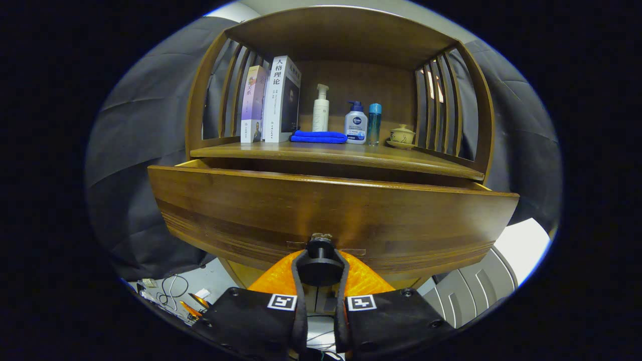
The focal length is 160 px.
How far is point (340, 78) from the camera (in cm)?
44.8
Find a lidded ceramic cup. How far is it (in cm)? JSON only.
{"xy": [402, 134], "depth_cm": 40.5}
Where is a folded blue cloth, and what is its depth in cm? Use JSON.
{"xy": [319, 136], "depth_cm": 37.7}
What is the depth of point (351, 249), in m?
0.15
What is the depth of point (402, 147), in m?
0.42
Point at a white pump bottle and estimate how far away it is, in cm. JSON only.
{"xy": [321, 109], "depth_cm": 40.2}
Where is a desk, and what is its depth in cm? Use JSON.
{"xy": [351, 155], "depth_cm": 21.3}
